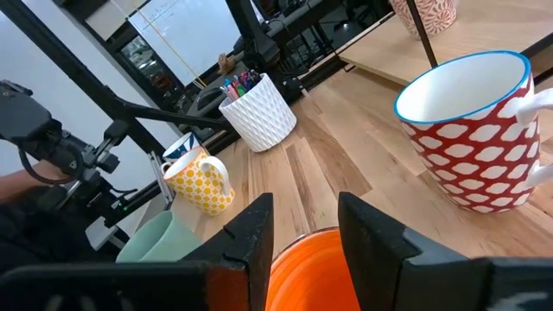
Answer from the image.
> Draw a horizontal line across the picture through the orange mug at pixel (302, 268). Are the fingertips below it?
No.
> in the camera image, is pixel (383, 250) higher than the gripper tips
No.
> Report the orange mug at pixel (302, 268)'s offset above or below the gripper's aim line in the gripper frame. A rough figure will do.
You'd move 7 cm down.
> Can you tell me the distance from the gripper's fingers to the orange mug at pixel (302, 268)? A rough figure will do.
Estimated at 9 cm.
